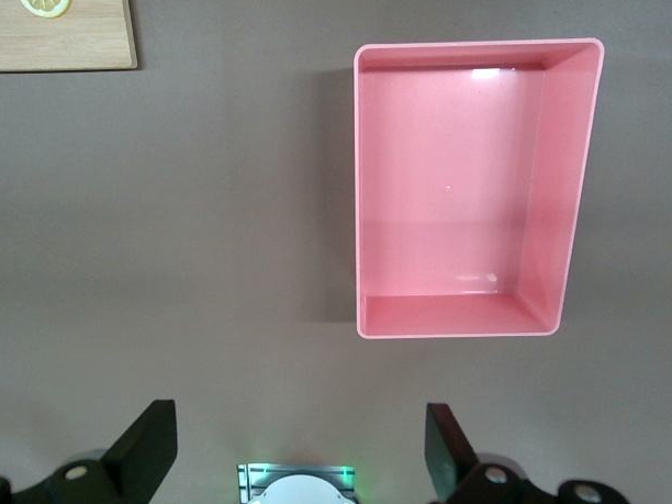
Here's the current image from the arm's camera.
I'd like the distance from the camera to point (281,262).
(A) 115.9 cm
(B) 58.5 cm
Answer:
B
Between point (436,214) and point (22,428), what's the distance?
(A) 73.7 cm
(B) 19.0 cm
(C) 37.4 cm
Answer:
A
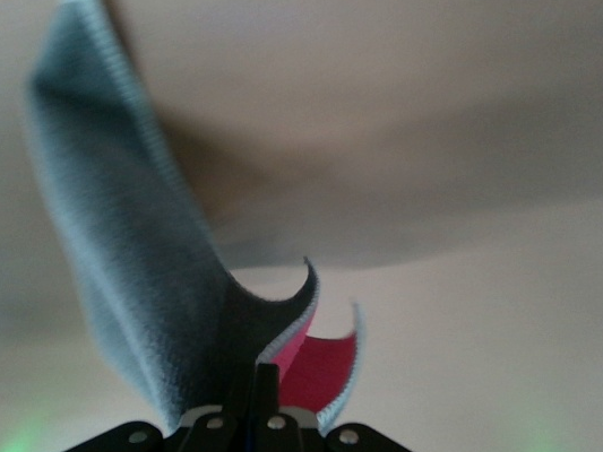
I'd like the distance from the camera to the cloth at (139,263).
(A) 17.2 cm
(B) 36.0 cm
(C) 24.9 cm
Answer:
A
Between point (519,234) and the cloth at (139,263), what's the distance?
(A) 19.9 cm
(B) 11.9 cm
Answer:
A
